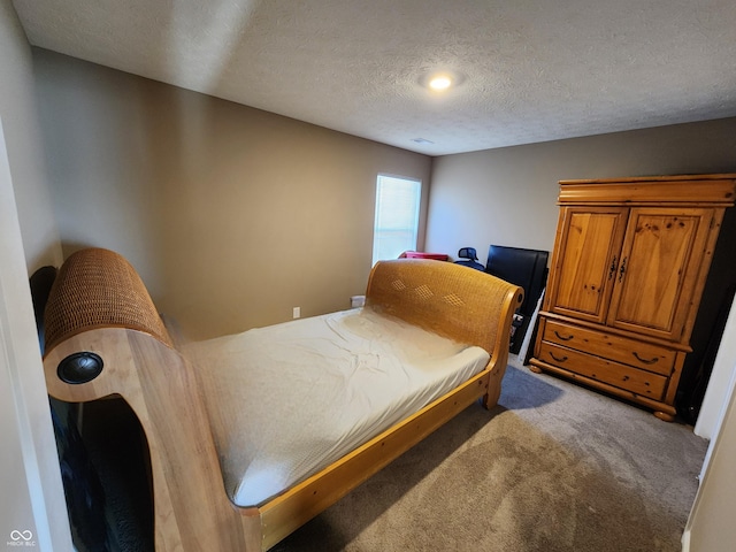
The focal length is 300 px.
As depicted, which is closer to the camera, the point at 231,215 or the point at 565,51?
the point at 565,51

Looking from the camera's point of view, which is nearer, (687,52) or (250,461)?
(250,461)

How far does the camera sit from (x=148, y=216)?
228 centimetres

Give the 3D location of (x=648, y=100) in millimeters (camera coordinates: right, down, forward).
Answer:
(1970, -1234, 2100)

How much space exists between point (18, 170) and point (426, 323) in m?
2.45

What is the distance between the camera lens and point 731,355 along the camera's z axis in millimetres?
2029

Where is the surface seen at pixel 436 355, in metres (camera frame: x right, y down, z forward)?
(0.47, 0.55, 2.05)

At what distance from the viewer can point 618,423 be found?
2.21 meters

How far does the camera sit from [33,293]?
126 centimetres

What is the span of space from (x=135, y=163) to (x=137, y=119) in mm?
314

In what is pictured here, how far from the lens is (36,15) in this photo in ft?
4.80

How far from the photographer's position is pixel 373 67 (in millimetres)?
1820

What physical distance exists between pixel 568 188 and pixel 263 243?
2862 mm

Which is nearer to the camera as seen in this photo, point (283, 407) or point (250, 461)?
point (250, 461)

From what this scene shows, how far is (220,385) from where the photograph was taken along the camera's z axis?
144 cm

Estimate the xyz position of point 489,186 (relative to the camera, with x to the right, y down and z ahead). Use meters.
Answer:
(1.55, -1.14, 3.82)

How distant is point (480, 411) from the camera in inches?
90.7

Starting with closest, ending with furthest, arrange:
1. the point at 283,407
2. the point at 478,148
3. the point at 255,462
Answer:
the point at 255,462
the point at 283,407
the point at 478,148

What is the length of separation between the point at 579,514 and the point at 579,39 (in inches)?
92.5

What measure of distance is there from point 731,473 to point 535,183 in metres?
3.06

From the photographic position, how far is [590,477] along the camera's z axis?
5.67 feet

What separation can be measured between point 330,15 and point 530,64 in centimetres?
115

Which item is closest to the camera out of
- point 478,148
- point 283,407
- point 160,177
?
point 283,407
